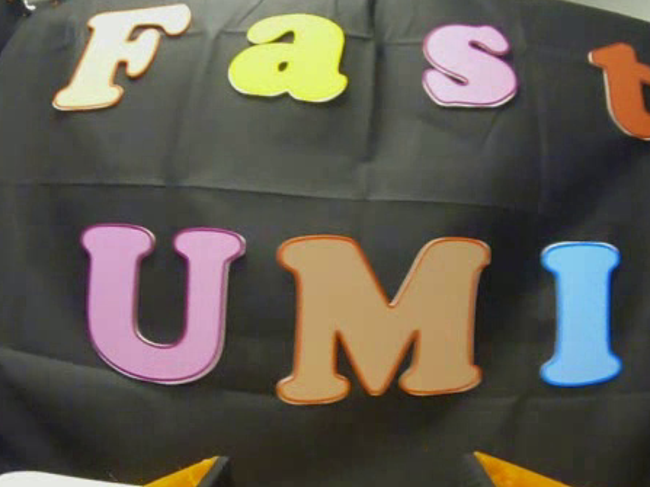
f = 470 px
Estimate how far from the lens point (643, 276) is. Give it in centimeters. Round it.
The z-distance from the camera to point (643, 276) is 63 centimeters.
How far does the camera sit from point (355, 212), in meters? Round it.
In camera coordinates, point (355, 212) has a depth of 0.74 meters.
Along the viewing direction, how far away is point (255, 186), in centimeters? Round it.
From the viewpoint of this photo, point (255, 186) is 76 centimeters away.
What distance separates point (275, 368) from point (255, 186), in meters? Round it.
The estimated distance from point (255, 186) to point (275, 368) is 0.34 meters.
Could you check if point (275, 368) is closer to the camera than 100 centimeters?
yes
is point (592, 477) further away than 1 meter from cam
no
